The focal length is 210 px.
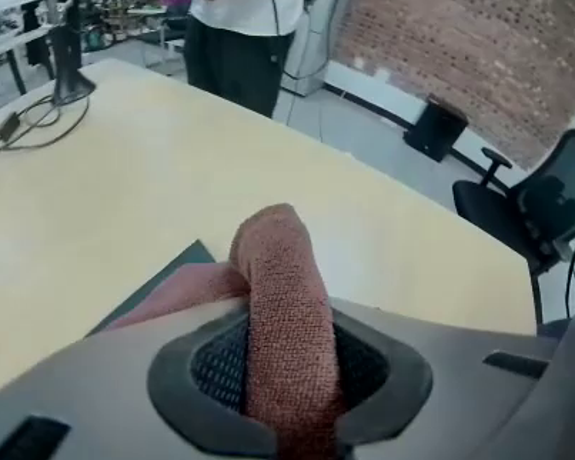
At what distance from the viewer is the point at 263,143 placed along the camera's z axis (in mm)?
267

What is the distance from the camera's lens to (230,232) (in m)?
0.189

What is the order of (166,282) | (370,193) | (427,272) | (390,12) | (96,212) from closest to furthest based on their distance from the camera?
(166,282) < (96,212) < (427,272) < (370,193) < (390,12)

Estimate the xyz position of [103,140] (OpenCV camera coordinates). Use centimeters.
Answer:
(-24.6, -10.9, 21.6)

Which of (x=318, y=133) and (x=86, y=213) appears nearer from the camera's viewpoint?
(x=86, y=213)

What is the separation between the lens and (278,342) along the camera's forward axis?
74 millimetres

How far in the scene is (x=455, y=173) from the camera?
1812 mm

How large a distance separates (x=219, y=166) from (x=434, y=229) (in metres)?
0.269

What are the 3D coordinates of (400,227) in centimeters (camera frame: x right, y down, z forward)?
(12.7, 0.1, 23.1)

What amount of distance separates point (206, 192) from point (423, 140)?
222.6cm

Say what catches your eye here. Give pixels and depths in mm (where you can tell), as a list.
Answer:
- backpack (290,350): 72 mm
- cloth (286,319)

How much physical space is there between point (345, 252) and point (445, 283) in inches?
4.61

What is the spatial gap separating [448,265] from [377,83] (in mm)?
2450

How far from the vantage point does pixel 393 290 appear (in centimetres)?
18.8

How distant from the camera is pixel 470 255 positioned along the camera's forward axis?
227mm

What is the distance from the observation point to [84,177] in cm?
18.2

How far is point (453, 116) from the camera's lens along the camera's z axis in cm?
146.8

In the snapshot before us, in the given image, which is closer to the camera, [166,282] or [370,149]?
[166,282]
